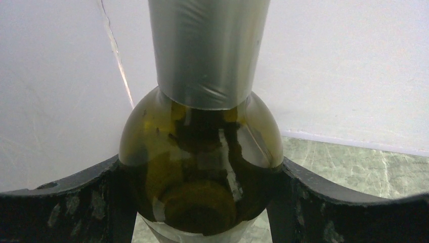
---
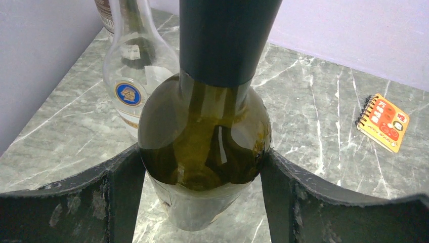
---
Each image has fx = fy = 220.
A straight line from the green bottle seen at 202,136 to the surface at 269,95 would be 34.8 cm long.
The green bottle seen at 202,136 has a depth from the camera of 9.5 cm.
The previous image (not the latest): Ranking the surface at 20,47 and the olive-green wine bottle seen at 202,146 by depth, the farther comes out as the surface at 20,47.
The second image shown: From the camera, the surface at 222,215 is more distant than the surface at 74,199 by 24.2 cm.
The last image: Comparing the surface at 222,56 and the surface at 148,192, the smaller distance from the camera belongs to the surface at 222,56.
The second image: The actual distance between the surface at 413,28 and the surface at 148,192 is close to 53.5 cm.
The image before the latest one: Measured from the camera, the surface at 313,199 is 7.3 cm away.
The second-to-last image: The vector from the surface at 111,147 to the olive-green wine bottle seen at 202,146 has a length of 23.3 cm.
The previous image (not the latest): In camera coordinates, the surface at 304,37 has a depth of 20.5 cm.
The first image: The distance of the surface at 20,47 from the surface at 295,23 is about 20.9 cm.
